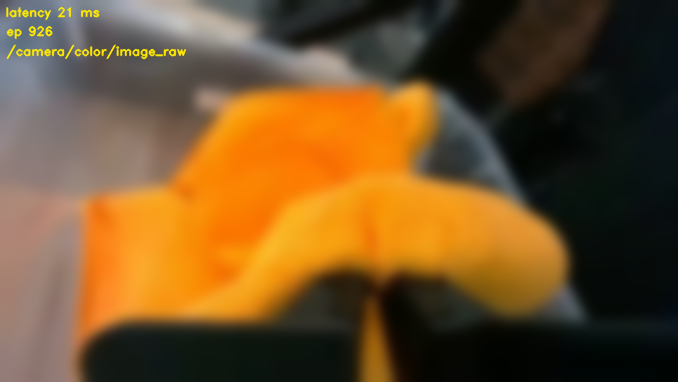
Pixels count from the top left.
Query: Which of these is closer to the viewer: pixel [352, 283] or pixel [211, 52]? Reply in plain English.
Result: Pixel [352, 283] is in front.
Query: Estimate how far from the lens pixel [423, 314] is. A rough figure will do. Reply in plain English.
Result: Depth: 6 cm.
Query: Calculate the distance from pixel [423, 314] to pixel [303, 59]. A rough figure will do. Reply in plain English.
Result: Best guess: 16 cm.
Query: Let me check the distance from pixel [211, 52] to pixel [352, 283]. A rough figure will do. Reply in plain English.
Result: roughly 14 cm
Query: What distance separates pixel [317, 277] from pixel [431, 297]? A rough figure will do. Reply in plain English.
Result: Roughly 3 cm.
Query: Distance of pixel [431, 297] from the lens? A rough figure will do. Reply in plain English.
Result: Roughly 7 cm from the viewpoint.
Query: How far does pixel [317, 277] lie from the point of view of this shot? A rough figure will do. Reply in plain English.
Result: Roughly 8 cm from the viewpoint.
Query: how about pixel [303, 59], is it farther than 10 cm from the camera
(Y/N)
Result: Y
